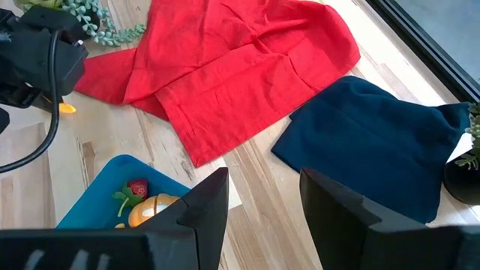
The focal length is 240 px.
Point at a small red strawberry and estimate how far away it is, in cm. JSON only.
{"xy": [133, 192], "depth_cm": 28.8}
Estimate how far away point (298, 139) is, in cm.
35.8
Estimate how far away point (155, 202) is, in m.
0.282
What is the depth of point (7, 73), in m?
0.233
